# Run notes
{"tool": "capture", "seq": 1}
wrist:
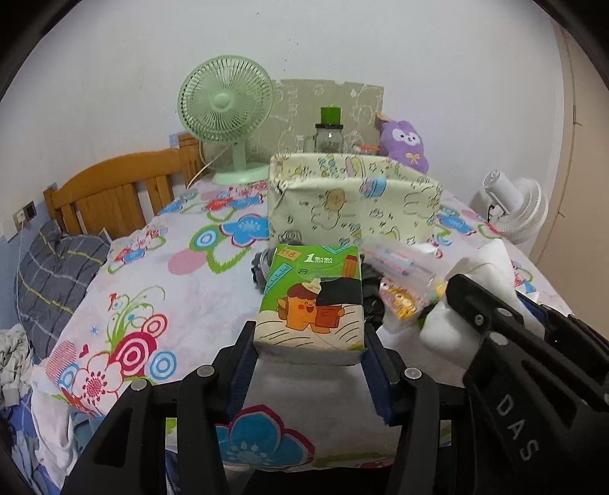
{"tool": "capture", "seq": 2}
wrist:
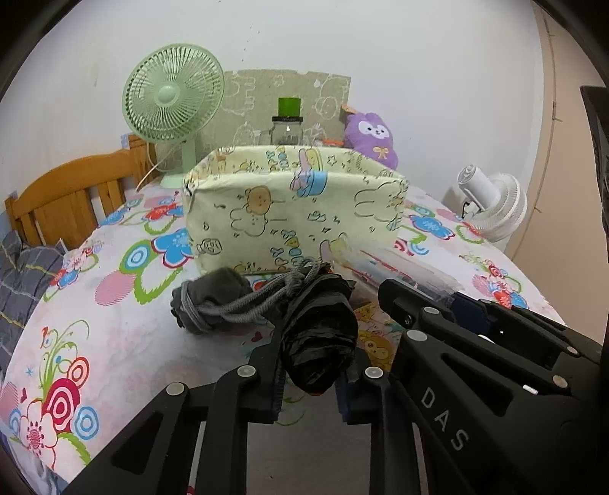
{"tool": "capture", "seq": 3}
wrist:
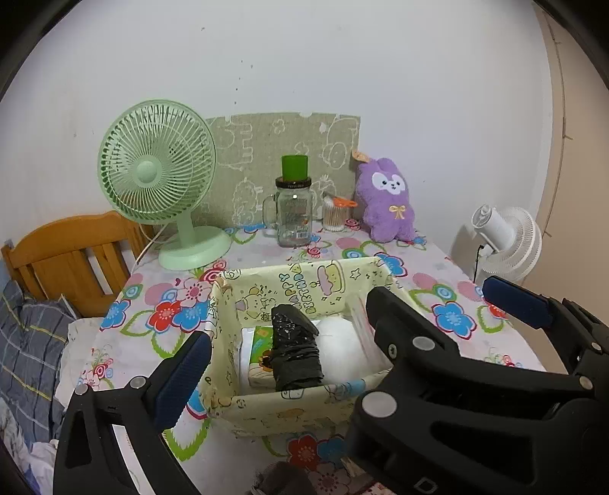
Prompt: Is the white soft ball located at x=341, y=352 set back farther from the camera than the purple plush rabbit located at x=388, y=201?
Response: no

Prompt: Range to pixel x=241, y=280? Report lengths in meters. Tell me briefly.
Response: I'd say 0.249 meters.

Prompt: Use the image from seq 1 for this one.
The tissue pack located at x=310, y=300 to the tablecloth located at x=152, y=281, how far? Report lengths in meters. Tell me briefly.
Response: Close to 0.223 meters.

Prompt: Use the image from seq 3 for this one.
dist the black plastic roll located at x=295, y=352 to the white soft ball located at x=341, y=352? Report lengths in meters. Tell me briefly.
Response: Straight line: 0.053 meters.

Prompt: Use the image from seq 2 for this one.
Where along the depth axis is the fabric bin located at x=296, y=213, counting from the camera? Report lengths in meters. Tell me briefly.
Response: It's about 0.184 meters away.

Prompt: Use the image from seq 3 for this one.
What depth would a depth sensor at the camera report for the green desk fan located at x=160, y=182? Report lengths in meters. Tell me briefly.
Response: The camera is 0.286 meters from the green desk fan located at x=160, y=182.

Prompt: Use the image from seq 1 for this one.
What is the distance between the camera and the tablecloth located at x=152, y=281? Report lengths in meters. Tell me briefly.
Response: I'd estimate 0.236 meters.

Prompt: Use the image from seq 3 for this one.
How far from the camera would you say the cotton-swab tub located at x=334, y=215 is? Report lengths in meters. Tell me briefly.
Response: Looks like 0.535 meters.

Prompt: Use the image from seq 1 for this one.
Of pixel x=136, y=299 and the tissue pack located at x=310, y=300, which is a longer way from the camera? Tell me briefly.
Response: It's pixel x=136, y=299.

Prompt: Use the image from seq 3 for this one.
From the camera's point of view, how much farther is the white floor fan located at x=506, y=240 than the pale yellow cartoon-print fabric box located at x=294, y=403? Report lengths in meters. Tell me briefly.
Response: About 0.415 meters.

